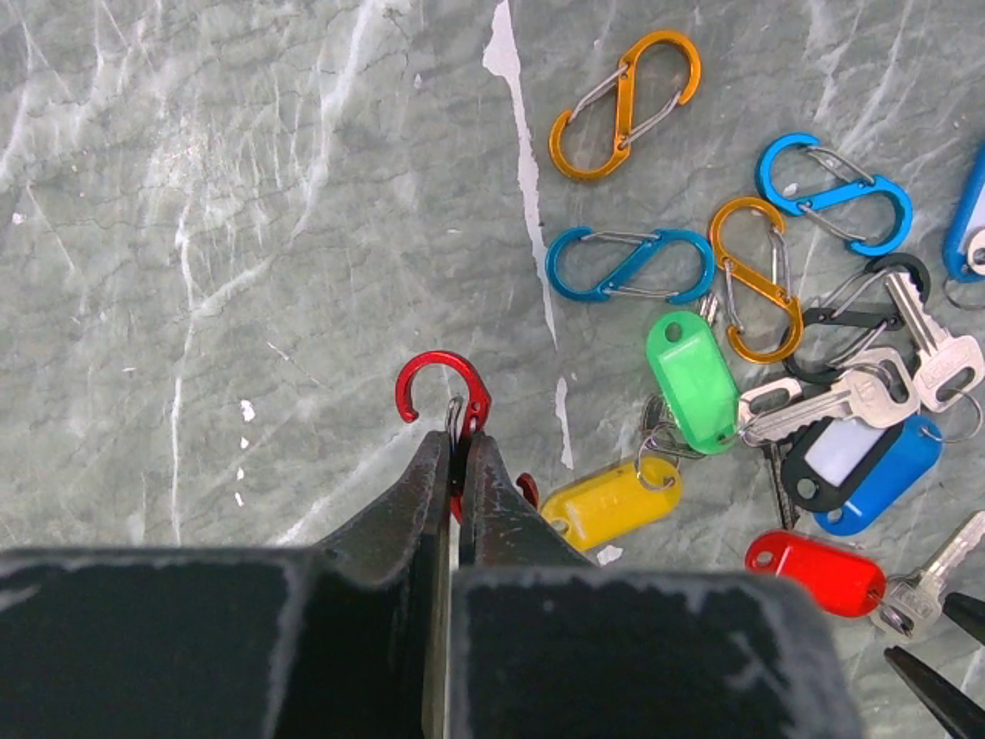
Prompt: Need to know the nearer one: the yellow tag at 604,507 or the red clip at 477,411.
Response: the red clip

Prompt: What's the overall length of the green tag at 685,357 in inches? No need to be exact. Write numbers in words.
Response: two inches

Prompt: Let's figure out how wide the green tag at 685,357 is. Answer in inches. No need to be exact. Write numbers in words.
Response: one inch

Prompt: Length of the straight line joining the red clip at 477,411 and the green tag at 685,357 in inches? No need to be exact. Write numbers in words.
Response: three inches

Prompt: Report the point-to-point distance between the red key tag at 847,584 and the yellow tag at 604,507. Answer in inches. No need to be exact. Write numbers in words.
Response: three inches

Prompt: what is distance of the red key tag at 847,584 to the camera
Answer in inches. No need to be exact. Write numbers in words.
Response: eight inches

